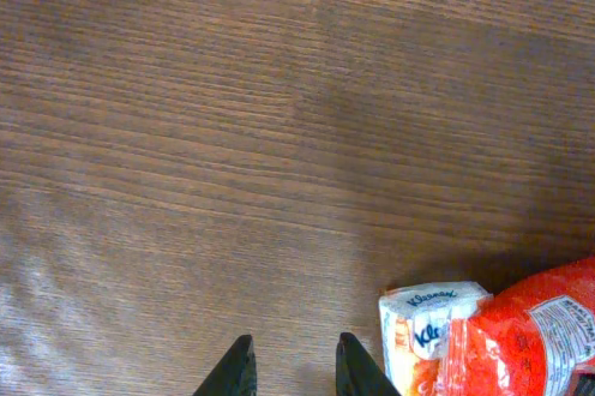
Does the red crinkly plastic packet at <577, 322> lie closer than 20 centimeters to the tips of the claw? Answer yes or no.
=> Yes
